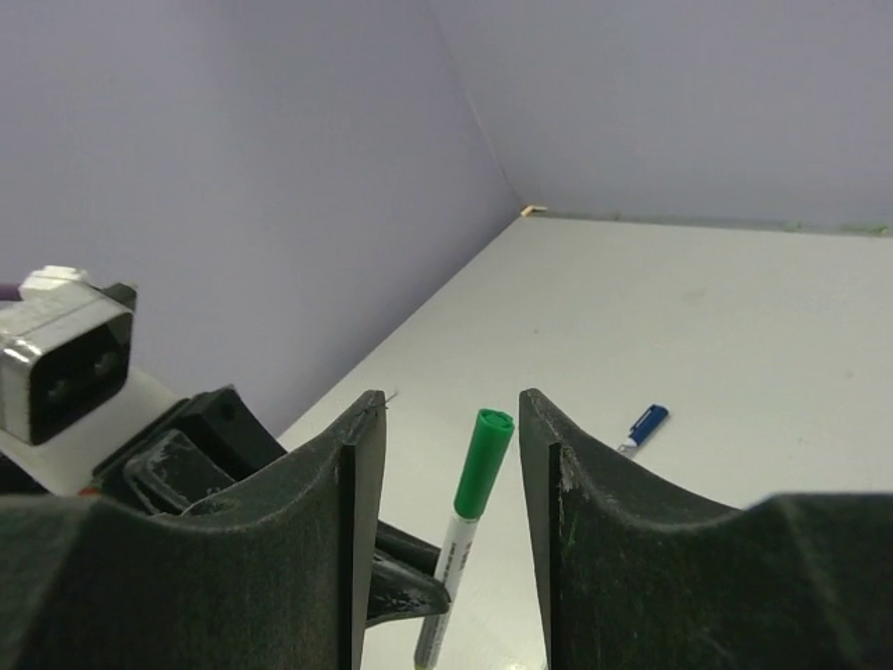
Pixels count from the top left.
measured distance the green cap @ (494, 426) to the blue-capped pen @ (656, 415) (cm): 34
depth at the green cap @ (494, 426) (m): 0.16
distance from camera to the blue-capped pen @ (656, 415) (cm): 46
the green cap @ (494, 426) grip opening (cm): 1
